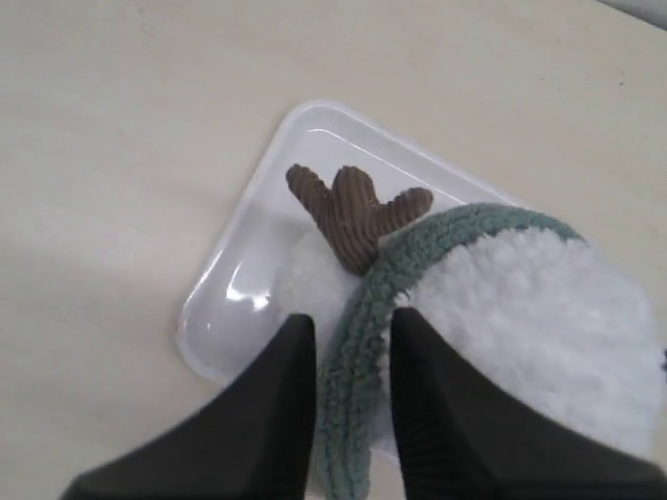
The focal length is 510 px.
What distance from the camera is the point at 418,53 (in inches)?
15.40

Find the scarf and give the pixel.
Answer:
(417, 250)

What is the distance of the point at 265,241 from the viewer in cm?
34.4

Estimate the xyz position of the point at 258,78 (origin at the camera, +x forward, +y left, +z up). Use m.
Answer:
(0.363, 0.052, 0.106)

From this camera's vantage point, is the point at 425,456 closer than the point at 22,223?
Yes

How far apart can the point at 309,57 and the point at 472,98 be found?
0.128 m

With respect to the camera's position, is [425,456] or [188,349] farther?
[188,349]

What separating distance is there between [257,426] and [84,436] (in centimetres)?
28.6

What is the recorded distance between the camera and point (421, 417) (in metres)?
0.084

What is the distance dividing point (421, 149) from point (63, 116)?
0.795ft

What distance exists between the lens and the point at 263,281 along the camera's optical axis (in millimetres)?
339

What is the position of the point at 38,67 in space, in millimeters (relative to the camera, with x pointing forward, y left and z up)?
(335, 190, 105)

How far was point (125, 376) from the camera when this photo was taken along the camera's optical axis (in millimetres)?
314

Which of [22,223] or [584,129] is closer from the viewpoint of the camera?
[22,223]

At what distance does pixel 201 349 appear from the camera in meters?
0.324

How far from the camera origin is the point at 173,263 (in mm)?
331

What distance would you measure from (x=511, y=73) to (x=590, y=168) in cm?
9.7

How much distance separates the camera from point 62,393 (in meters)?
0.305
